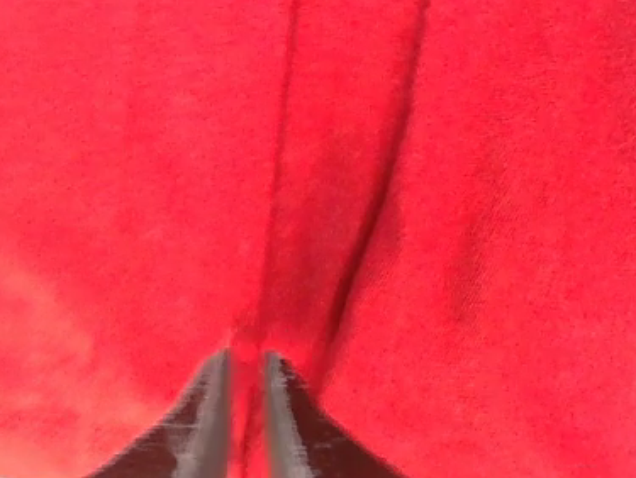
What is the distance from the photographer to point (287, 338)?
155 mm

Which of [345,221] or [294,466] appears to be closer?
[294,466]

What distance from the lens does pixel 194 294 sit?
0.150 metres

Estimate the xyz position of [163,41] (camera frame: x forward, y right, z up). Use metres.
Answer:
(0.138, -0.032, 0.041)

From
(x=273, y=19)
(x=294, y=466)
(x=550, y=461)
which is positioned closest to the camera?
(x=294, y=466)

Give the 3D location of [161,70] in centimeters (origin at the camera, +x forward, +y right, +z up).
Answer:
(13.9, -3.3, 3.5)

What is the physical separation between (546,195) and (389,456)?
71 millimetres

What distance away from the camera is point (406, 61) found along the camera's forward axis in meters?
0.141

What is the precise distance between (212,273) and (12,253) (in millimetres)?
47

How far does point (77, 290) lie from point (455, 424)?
95 millimetres

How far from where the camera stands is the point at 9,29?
13.8cm

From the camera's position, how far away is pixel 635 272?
0.151 metres

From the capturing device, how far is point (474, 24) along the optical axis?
13.7 cm

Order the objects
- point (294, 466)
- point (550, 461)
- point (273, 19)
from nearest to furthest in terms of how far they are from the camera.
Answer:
point (294, 466), point (273, 19), point (550, 461)

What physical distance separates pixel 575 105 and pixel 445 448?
0.271ft

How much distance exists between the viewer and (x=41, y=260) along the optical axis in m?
0.149

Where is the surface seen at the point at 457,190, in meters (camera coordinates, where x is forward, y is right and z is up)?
(0.145, 0.029, 0.010)

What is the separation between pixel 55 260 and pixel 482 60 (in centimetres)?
10.3

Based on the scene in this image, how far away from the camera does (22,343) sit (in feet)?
0.510

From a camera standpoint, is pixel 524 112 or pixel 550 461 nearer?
pixel 524 112

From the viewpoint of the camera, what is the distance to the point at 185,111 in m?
0.141

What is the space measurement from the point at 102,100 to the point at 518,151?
8.9cm

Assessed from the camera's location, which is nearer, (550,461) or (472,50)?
(472,50)
